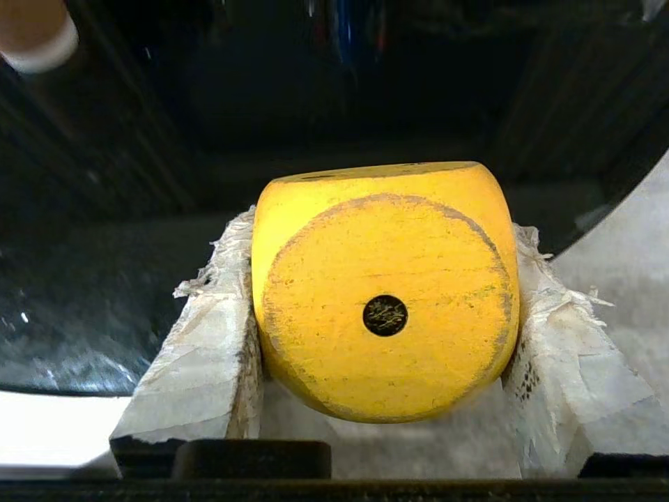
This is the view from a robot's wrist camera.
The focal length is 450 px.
[request] How much distance separates the camera from the round black table at [101, 243]?
[1] 0.18 m
[2] 0.28 m
[reply] 2
[request] Depth estimate for the spot at [615, 162], please.
[1] 0.08 m
[2] 0.15 m
[3] 0.29 m
[4] 0.04 m
[reply] 3
[request] What depth does the camera see the spot at [487, 100] at?
[1] 1.47 m
[2] 3.21 m
[3] 0.67 m
[4] 0.31 m
[reply] 4
[request] please estimate depth for the spot at [416, 128]
[1] 0.44 m
[2] 0.30 m
[reply] 2
[request] Distance between the round black table at [101, 243] and the spot at [77, 298] please
[1] 0.01 m
[2] 0.04 m
[3] 0.02 m
[reply] 2
[request] Estimate how far the spot at [615, 162] lies from the spot at [122, 123] in the physical scene.
[1] 0.34 m
[2] 0.20 m
[3] 0.57 m
[reply] 1
[request] Depth of the spot at [240, 139] from the viewer?
[1] 0.49 m
[2] 0.31 m
[reply] 2
